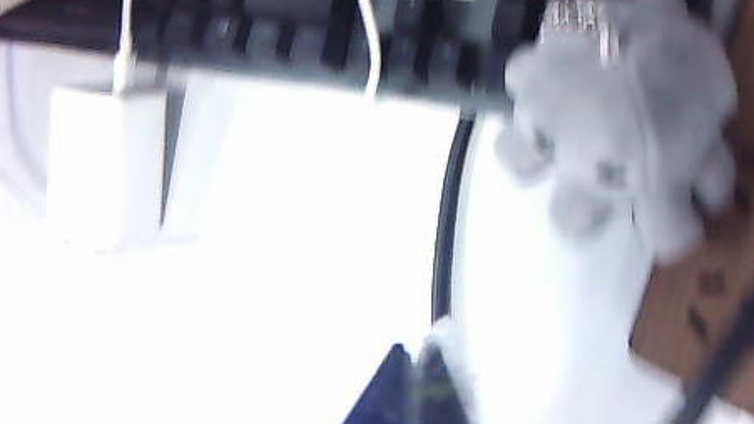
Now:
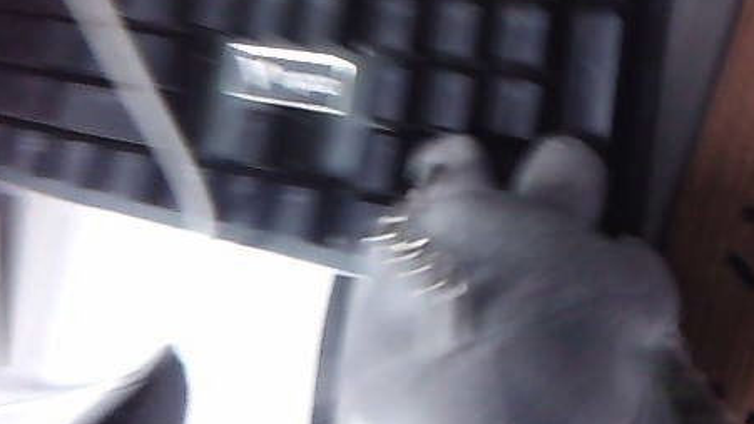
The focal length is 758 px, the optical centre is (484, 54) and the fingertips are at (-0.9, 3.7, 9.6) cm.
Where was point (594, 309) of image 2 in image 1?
[694, 47]
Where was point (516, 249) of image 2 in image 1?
[644, 13]
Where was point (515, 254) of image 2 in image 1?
[645, 15]
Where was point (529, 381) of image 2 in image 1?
[661, 74]
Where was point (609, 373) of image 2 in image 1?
[708, 81]
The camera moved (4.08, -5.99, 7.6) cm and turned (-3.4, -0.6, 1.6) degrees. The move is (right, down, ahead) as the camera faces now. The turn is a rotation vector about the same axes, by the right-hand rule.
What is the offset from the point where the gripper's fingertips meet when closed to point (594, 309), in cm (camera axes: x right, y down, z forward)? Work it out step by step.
In image 1: (694, 47)
Lens distortion: small
Without the rotation = (694, 47) rotated by (3.4, 0.6, -1.6) degrees = (702, -4)
Parallax in y = -4 - 309 = -313 px
Pixels from centre = -4 - 54 = -58 px
Depth = (focal length × move down - pixels from centre × move ahead) / parallax = (758 × (-5.99) - (-58) × 7.6) / (-313) = (-4540.42 - (-440.8)) / (-313) = -4099.62 / (-313) = 13.1 cm
Right of the camera = (x - centre x) × depth / focal length = (594 - 484) × 13.1 / 758 = 1.9 cm
Down from the camera = (y - centre y) × depth / focal length = (309 - 54) × 13.1 / 758 = 4.4 cm
From the fingertips = (right, down, depth) - fingertips = (1.9, 4.4, 13.1) - (-0.9, 3.7, 9.6) = (2.8, 0.7, 3.5) cm
Would closing now pinch that exact spot? no
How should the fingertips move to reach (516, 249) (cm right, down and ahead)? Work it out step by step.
In image 1: (644, 13)
Lens distortion: small
Without the rotation = (644, 13) rotated by (3.4, 0.6, -1.6) degrees = (651, -37)
Parallax in y = -37 - 249 = -286 px
Pixels from centre = -37 - 54 = -91 px
Depth = (focal length × move down - pixels from centre × move ahead) / parallax = (758 × (-5.99) - (-91) × 7.6) / (-286) = (-4540.42 - (-691.6)) / (-286) = -3848.82 / (-286) = 13.5 cm
Right of the camera = (x - centre x) × depth / focal length = (516 - 484) × 13.5 / 758 = 0.6 cm
Down from the camera = (y - centre y) × depth / focal length = (249 - 54) × 13.5 / 758 = 3.5 cm
From the fingertips = (right, down, depth) - fingertips = (0.6, 3.5, 13.5) - (-0.9, 3.7, 9.6) = (1.5, -0.2, 3.9) cm
Would closing now pinch that exact spot? no
